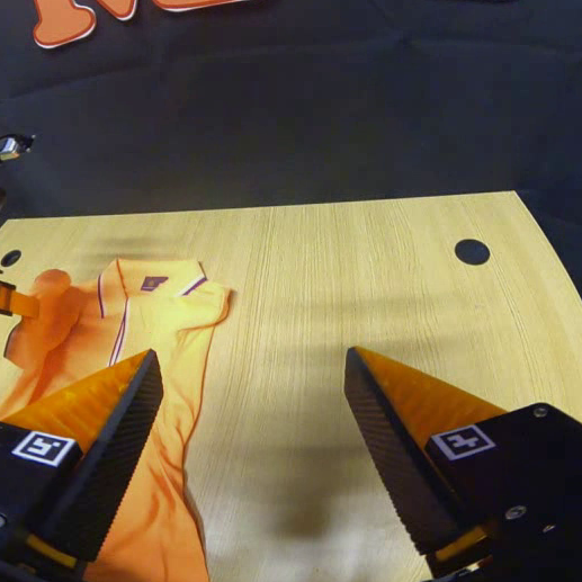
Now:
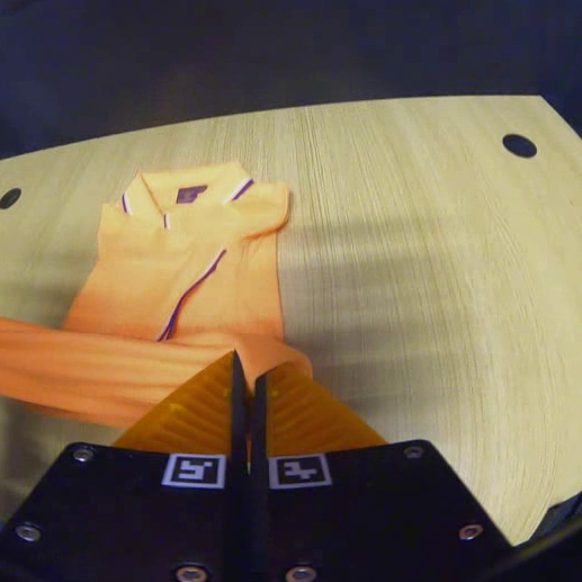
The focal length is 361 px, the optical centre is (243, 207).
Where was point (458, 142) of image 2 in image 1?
[407, 249]
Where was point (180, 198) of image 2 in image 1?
[144, 286]
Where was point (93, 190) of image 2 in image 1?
[80, 265]
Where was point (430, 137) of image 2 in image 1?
[380, 243]
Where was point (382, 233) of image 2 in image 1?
[302, 338]
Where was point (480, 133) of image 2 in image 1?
[433, 239]
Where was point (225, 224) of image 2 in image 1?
[172, 315]
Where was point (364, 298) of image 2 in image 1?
[269, 394]
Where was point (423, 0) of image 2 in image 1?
[382, 107]
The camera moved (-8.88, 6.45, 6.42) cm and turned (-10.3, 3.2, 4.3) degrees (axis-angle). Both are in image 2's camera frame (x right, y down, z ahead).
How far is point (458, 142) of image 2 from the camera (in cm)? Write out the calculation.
In image 1: (407, 249)
Lens distortion: too large to triangulate
Depth ≈ 43.2 cm
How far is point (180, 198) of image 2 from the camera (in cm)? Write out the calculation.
In image 1: (144, 286)
Lens distortion: too large to triangulate
Depth ≈ 45.3 cm
